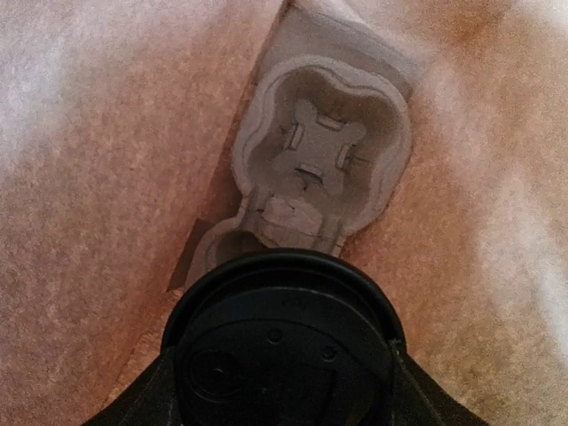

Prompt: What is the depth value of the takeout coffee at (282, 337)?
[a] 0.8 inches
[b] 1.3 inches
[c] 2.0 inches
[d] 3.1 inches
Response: [d]

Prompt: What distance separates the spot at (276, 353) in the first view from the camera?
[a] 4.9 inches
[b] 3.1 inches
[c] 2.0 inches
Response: [b]

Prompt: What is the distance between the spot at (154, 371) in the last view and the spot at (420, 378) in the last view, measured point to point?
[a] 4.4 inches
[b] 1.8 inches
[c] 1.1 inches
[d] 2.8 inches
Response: [d]

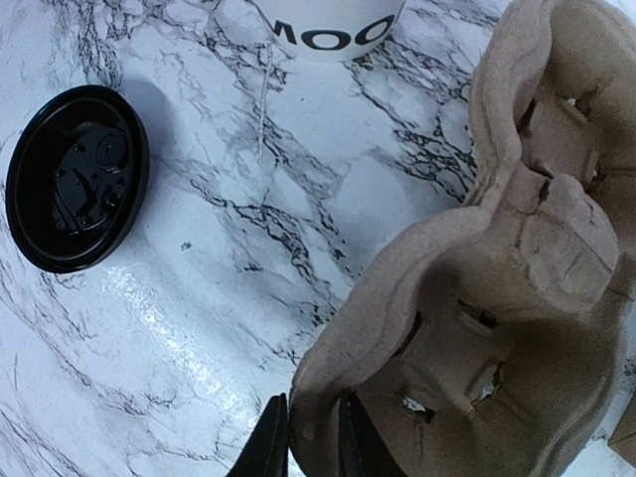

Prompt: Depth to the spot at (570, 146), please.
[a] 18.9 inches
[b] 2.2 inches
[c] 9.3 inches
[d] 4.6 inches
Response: [d]

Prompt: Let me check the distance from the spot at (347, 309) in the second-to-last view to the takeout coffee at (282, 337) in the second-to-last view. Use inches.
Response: 0.8 inches

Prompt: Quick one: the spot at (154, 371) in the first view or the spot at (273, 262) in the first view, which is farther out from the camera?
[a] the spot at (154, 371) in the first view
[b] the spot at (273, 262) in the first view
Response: [b]

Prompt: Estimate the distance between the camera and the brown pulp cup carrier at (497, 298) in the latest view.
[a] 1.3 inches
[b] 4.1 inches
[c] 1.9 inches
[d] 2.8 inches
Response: [b]

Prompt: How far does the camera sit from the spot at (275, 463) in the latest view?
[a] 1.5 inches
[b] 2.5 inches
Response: [b]

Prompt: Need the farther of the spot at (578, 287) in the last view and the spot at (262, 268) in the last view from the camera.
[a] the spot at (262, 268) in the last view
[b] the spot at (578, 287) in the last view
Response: [a]

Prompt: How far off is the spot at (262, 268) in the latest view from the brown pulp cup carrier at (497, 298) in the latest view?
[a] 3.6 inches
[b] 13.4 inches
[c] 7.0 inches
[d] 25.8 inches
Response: [a]

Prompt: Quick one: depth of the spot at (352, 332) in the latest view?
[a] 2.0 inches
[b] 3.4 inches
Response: [b]

